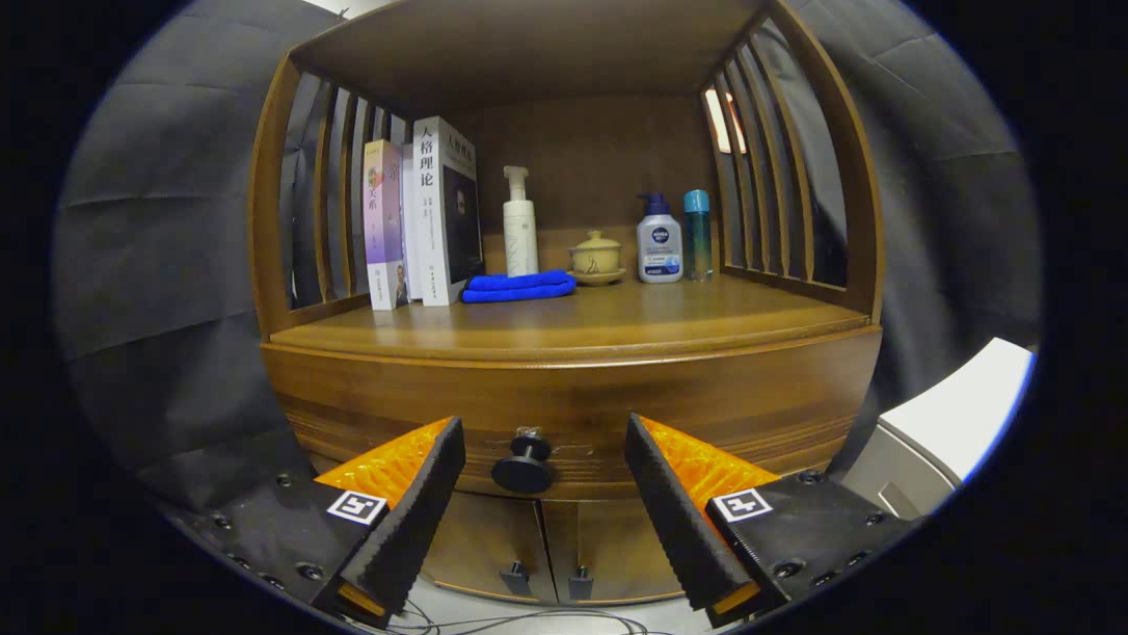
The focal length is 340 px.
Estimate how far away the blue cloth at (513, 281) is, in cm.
41.8
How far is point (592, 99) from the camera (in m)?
0.512
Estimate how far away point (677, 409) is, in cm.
20.4
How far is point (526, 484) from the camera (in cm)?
19.0
